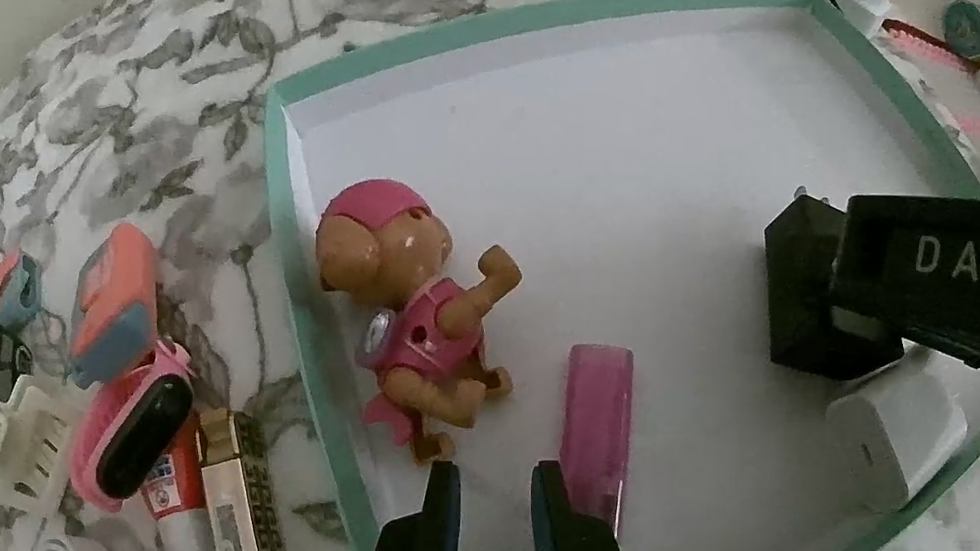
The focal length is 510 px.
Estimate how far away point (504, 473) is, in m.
0.14
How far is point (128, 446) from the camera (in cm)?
12.0
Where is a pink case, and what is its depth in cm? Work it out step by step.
Pixel: (600, 380)
Edge pixels: (563, 434), (629, 440)
Span in the image = sqrt((629 - 563)^2 + (440 - 434)^2) = 66 px
Real span: about 1.9 cm
Distance from the camera = focal length * real span / span in the image = 510 * 1.9 / 66 = 14.7 cm
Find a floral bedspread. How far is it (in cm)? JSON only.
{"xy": [130, 115], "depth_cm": 21.0}
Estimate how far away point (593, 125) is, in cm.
18.4
